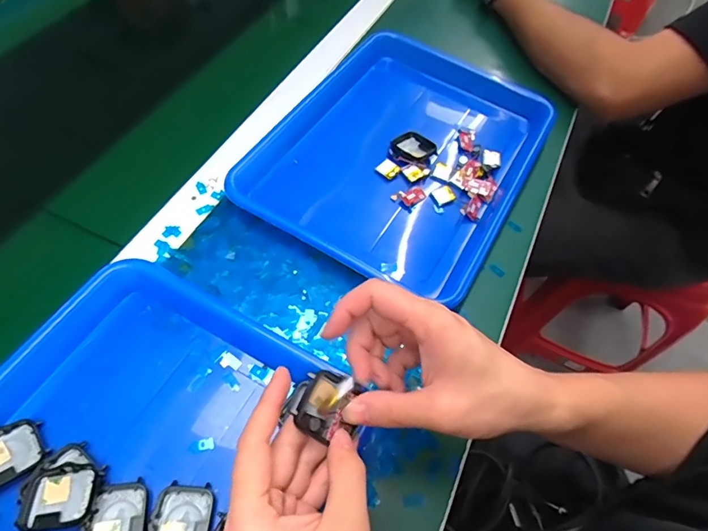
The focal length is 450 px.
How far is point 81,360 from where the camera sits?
344 millimetres

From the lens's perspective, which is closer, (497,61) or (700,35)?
(700,35)

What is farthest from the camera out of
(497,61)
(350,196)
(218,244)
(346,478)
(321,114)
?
(497,61)

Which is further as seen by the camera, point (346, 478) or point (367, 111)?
point (367, 111)

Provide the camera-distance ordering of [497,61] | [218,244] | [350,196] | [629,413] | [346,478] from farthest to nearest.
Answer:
[497,61]
[350,196]
[218,244]
[629,413]
[346,478]

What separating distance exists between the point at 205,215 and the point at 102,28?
965 millimetres

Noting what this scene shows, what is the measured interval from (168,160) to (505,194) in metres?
0.47

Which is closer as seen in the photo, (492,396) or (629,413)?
(492,396)

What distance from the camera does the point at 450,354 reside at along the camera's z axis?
26.4 cm

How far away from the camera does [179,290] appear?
36.8 cm

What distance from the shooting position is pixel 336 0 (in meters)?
0.69

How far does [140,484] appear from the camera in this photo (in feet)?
1.01

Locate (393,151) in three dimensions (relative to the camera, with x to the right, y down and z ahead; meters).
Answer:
(0.043, -0.123, 0.490)

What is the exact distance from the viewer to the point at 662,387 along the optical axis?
32.7 centimetres

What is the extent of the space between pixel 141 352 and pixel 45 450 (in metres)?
0.09

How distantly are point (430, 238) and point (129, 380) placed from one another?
0.29 metres

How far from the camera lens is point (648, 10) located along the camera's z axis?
2.08 metres

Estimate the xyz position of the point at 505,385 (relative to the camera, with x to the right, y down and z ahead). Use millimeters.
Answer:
(87, 69, 262)

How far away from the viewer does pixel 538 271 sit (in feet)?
2.59

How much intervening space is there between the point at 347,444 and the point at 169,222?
10.98 inches

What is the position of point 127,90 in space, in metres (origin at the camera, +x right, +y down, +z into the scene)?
(-0.602, -0.463, 1.203)

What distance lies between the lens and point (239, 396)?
35.2 cm
